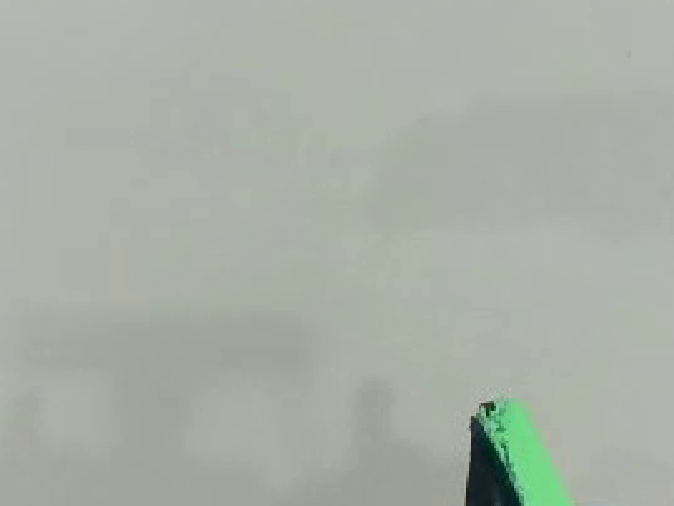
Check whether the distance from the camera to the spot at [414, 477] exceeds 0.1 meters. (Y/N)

Y

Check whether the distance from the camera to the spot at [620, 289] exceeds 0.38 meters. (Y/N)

N

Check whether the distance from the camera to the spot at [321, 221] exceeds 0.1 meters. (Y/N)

Y

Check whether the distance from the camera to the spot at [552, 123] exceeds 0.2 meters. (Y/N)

Y

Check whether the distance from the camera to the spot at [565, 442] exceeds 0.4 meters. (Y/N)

N

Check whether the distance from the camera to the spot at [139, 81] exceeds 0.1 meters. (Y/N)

Y

